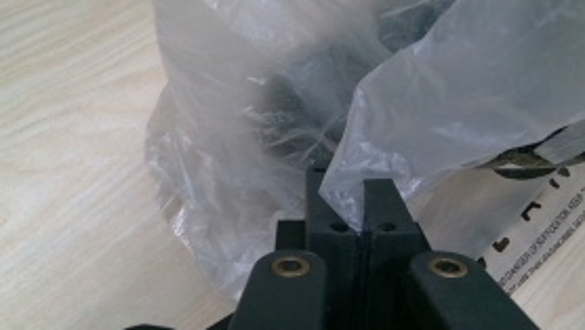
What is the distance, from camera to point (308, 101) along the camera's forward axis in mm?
178

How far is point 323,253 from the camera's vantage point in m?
0.087

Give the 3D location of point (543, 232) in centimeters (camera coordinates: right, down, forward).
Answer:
(10.9, 2.9, 19.1)

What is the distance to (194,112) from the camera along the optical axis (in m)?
0.186

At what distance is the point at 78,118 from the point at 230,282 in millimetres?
91

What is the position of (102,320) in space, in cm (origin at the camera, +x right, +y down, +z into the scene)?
(-6.6, 5.5, 15.9)

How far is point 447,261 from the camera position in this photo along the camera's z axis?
0.078m

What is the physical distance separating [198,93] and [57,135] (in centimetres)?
5.8

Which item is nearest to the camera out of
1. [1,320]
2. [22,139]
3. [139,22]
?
[1,320]

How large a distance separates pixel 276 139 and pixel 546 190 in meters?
0.122

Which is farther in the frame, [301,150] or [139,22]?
[139,22]

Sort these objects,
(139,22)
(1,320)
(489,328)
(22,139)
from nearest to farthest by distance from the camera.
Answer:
(489,328) → (1,320) → (22,139) → (139,22)

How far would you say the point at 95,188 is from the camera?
0.585 feet

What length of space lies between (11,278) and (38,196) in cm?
3.1

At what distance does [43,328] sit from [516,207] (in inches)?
7.51

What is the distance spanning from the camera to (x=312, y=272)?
0.075m

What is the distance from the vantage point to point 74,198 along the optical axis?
176 millimetres

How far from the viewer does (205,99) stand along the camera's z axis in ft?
0.604

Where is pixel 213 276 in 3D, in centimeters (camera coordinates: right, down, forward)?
(-2.9, 4.1, 16.8)

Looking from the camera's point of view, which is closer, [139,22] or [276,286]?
[276,286]

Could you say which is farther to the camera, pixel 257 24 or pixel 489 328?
pixel 257 24

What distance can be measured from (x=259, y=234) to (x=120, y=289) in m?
0.053

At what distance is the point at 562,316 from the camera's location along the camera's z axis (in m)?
0.177
